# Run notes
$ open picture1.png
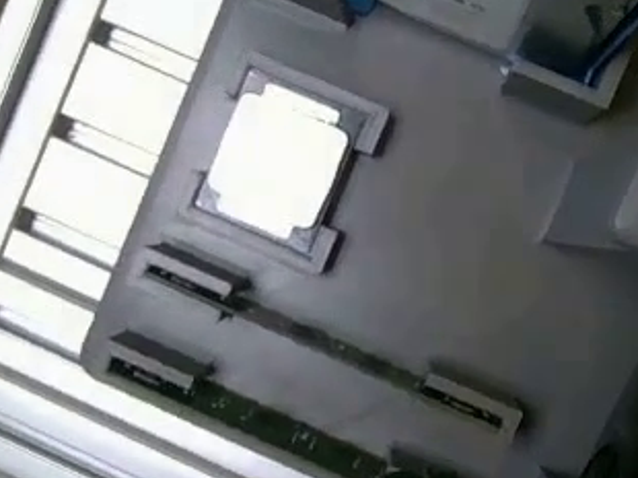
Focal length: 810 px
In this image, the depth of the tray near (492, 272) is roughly 29 centimeters.
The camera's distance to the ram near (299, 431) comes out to 30 centimeters.
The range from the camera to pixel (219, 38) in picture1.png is 31 centimeters.
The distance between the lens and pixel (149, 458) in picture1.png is 32 centimeters.
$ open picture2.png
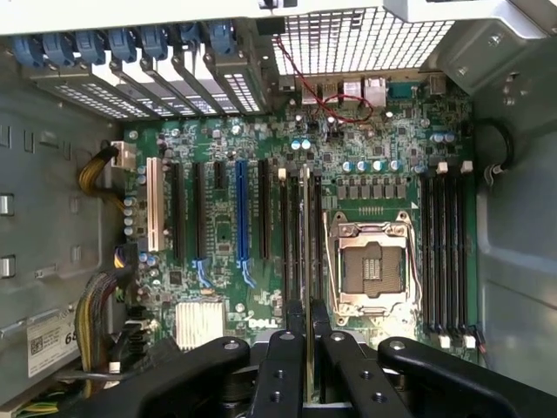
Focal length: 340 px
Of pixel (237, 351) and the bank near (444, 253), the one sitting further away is the bank near (444, 253).
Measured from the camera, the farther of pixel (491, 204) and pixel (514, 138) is pixel (491, 204).
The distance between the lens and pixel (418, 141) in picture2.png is 30 centimeters.
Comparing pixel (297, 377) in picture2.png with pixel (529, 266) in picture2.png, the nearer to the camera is pixel (297, 377) in picture2.png.
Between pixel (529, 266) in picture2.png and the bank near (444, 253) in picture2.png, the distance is 8 centimeters.
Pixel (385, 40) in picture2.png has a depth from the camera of 22 centimeters.
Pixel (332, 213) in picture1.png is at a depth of 30 centimeters.
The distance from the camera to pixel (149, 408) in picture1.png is 32 centimeters.
